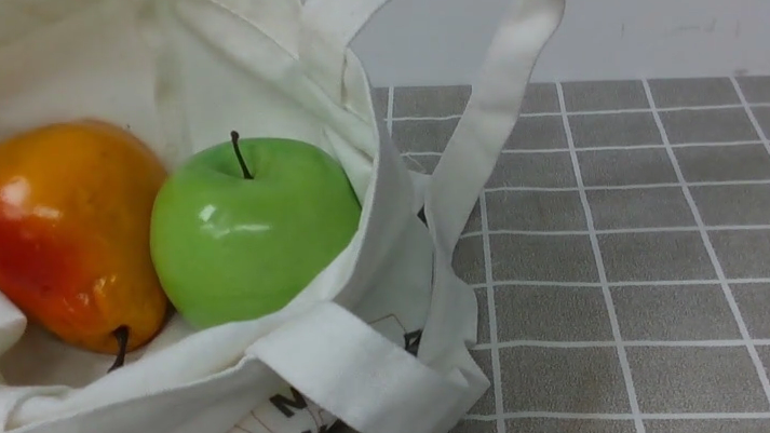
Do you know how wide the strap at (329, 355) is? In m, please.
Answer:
Best guess: 0.025 meters.
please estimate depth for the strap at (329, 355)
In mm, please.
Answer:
Roughly 262 millimeters from the viewpoint.
